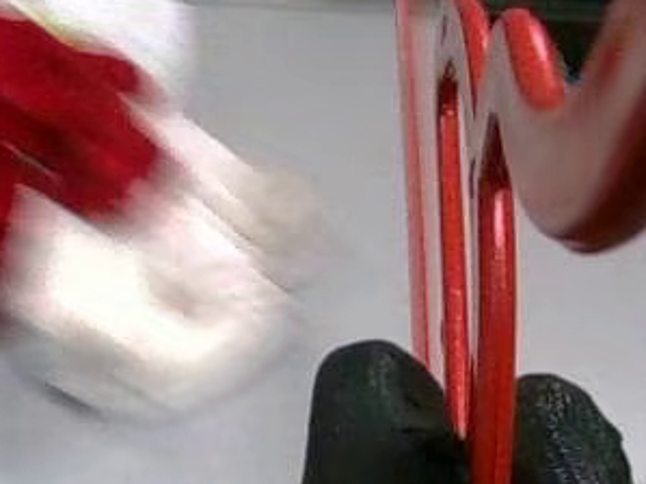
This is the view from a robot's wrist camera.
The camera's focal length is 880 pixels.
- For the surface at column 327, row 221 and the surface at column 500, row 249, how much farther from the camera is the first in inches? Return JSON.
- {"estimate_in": 14.8}
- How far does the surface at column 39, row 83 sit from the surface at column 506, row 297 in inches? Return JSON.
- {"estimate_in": 13.2}
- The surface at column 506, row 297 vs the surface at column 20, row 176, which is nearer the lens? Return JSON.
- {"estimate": "surface at column 506, row 297"}
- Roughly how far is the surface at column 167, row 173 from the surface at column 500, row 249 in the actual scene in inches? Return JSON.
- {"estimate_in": 13.0}
